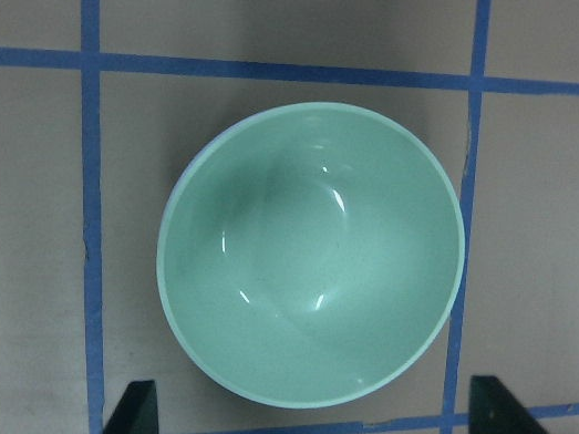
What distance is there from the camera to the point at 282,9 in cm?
30.5

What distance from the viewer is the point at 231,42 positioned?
0.302 metres

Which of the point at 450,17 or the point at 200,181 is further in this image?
the point at 450,17

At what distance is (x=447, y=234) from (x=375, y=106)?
0.336ft

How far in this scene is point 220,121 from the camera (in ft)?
1.010

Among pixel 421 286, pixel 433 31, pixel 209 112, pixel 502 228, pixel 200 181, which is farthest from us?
pixel 502 228

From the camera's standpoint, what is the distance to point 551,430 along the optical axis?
40.1cm

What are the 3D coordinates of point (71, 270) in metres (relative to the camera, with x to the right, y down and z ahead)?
(-0.130, 0.032, 0.303)

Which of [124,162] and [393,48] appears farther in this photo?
[393,48]

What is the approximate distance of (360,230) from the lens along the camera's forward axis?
0.321 m

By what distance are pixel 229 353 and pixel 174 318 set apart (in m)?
0.042

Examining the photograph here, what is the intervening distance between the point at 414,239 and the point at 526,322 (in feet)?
0.493

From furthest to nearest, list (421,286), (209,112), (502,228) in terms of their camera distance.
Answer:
(502,228) > (209,112) > (421,286)

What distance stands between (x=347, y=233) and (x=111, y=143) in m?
0.152

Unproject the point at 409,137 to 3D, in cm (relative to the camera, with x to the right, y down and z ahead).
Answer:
(5.9, -4.0, 25.8)

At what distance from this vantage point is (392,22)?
0.322 metres

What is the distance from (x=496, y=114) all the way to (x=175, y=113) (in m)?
0.212

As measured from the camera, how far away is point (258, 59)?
1.007 feet

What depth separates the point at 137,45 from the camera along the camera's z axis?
290mm

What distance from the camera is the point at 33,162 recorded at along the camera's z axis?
0.288 m

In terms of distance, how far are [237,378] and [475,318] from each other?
194 millimetres

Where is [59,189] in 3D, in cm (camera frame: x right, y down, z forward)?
(-13.4, -1.6, 29.4)

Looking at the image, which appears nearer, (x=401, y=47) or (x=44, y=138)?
(x=44, y=138)
